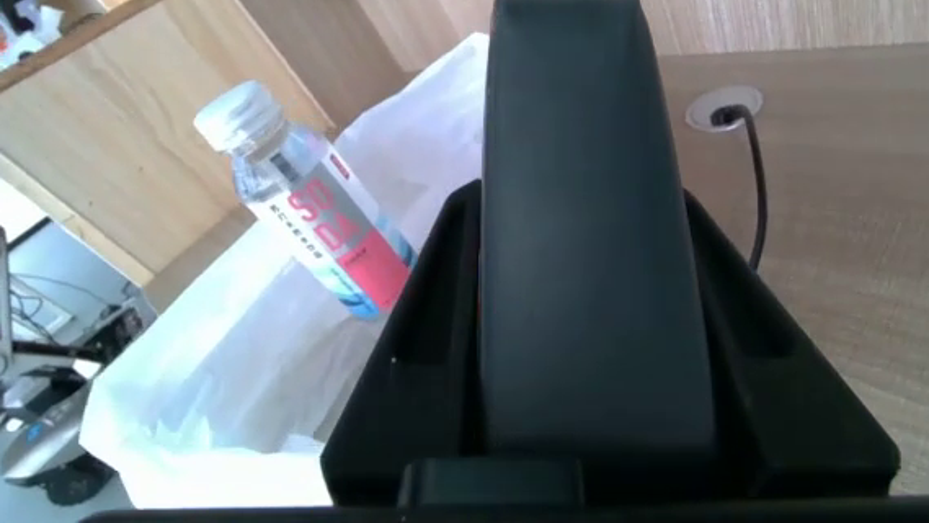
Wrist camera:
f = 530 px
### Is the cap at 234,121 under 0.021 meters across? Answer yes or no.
No

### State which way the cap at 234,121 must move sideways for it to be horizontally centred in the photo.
right

